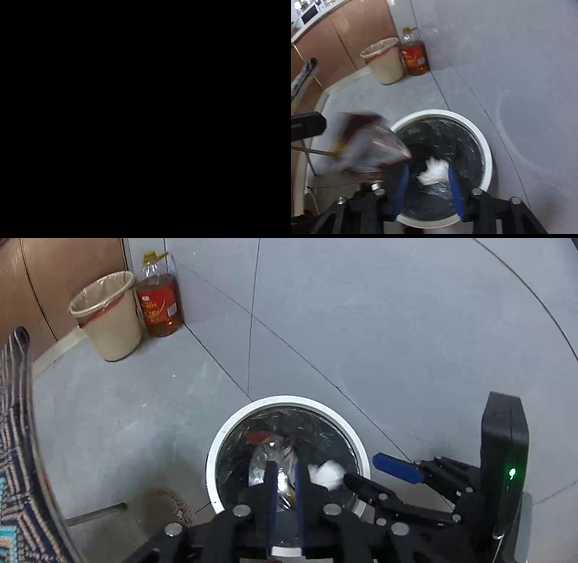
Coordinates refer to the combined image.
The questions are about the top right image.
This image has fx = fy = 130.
Which of the two, the white bin at <486, 155> or the spot at <430, 231>, is further from the camera? -> The spot at <430, 231> is further away.
Which has the lower depth value, the spot at <316, 110> or the spot at <489, 122>? -> Pretty sure it's the spot at <489, 122>.
I want to know how far the spot at <437, 114> is from the camera. Roughly is fine. -> It's about 31 cm away.
What is the distance between the spot at <316, 110> and the white bin at <486, 155>, measured point to point? Roughly is fine. -> Somewhere around 133 cm.
Report the point-to-point distance between the spot at <375, 107> and the spot at <382, 44>. Roughly is fine. -> The distance is about 50 cm.
Quick one: depth of the spot at <375, 107>? Roughly is fine. -> It's roughly 79 cm from the lens.
